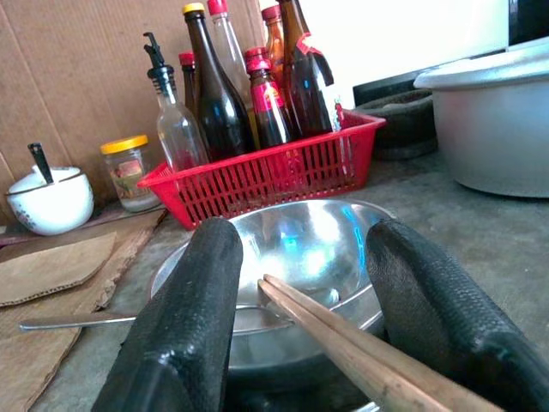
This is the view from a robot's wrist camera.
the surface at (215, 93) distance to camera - 44 cm
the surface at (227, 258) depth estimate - 8 cm
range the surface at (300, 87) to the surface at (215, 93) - 11 cm
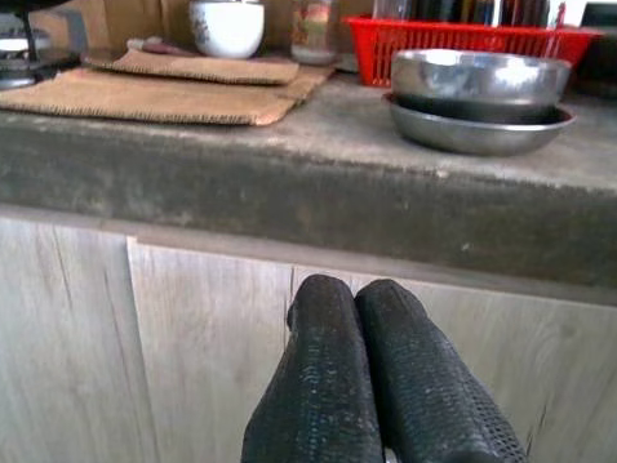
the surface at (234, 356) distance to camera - 49 cm
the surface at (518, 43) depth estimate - 63 cm
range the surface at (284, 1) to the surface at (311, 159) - 58 cm
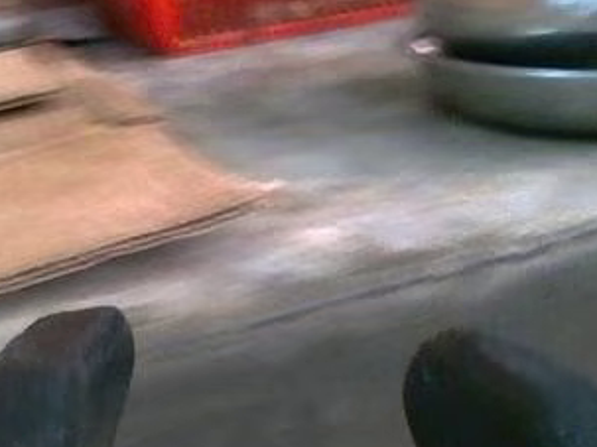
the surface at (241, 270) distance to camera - 22 cm
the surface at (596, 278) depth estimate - 25 cm
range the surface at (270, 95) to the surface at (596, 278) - 21 cm
